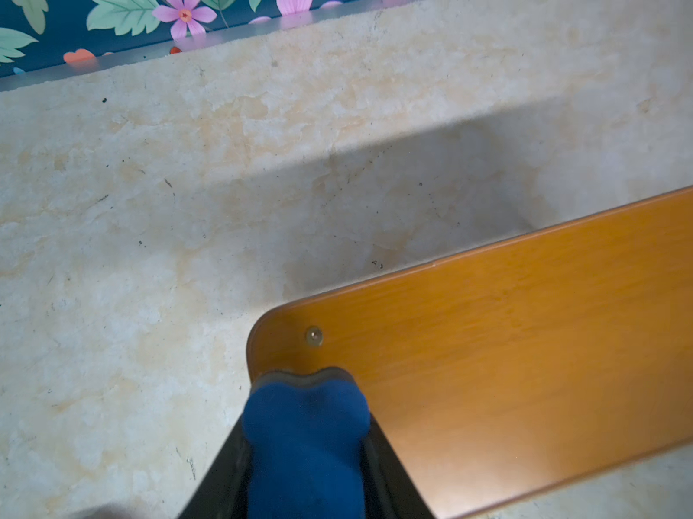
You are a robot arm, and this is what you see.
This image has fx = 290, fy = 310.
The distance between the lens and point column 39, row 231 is 24.9 cm.
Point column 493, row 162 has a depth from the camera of 32.4 cm.
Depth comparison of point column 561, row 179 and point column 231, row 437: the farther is point column 561, row 179.
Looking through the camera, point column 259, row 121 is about 29.8 cm away.
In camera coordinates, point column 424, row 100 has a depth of 32.6 cm.
